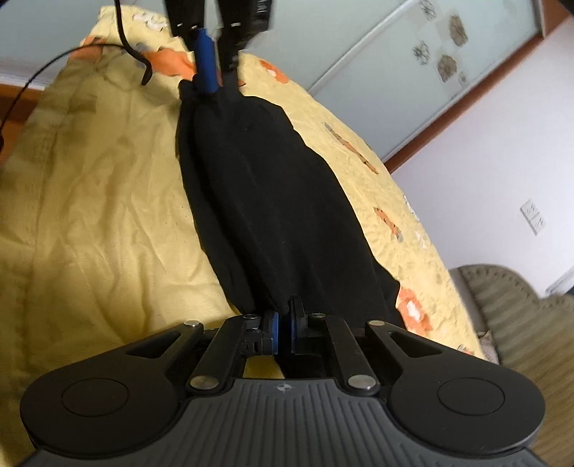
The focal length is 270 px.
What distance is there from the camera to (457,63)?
96.2 centimetres

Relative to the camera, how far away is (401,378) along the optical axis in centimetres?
5.4

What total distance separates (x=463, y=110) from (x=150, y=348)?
1.845 meters

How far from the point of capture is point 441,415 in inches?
1.58

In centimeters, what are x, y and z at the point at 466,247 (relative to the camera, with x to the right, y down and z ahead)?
(101.2, 4.2, 125.9)

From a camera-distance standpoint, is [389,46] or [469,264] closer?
[389,46]

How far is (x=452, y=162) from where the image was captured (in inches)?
53.15

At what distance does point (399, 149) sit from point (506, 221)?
0.826 m

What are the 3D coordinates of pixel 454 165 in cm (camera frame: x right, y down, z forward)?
(101.2, -45.5, 134.5)

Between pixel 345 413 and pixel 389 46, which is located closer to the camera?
pixel 345 413

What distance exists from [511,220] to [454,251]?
1.329 feet

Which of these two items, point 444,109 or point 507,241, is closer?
point 507,241

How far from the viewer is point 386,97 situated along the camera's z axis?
112.1 cm

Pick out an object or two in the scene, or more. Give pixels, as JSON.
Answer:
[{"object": "black cable", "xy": [41, 69]}, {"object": "wall socket", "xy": [535, 216]}, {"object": "bedspread", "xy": [90, 201]}, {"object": "pants", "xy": [266, 201]}]

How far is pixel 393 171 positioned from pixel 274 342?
69.17 inches

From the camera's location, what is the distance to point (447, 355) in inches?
2.37

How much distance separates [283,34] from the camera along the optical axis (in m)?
0.716

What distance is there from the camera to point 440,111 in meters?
1.288
